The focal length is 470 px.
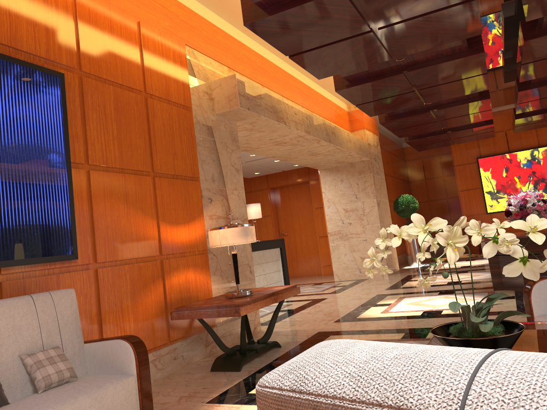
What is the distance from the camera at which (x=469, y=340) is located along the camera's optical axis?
1.66 metres

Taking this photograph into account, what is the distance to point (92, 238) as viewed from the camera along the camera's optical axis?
3.78 m

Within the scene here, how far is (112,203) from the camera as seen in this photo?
4.02 meters

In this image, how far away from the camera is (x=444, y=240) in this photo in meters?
1.63

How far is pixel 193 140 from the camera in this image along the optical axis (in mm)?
5268

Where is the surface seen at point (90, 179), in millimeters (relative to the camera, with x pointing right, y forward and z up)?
(-1486, 3843, 57)

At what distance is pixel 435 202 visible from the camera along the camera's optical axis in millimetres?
17109

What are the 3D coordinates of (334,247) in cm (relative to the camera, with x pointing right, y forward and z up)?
(147, 1151, -149)

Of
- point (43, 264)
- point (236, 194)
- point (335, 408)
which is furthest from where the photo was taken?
point (236, 194)

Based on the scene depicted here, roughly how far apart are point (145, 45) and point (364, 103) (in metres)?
4.58

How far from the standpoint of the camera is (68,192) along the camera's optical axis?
3558mm

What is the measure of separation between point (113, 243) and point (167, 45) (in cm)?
234

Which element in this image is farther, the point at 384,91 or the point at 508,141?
the point at 508,141

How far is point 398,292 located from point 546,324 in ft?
18.4

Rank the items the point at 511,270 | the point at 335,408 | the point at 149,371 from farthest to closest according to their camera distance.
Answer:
the point at 149,371
the point at 511,270
the point at 335,408

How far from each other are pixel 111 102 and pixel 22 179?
48.4 inches

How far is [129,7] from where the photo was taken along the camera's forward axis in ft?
15.4

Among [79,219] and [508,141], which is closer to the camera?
[79,219]

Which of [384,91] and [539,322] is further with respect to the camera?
[384,91]

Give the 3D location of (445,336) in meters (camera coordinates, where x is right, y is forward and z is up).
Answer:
(0.69, 1.89, -0.60)

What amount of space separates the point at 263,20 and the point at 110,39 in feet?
4.87

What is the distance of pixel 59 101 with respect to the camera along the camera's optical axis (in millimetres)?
3624

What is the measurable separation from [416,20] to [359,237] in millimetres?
6792
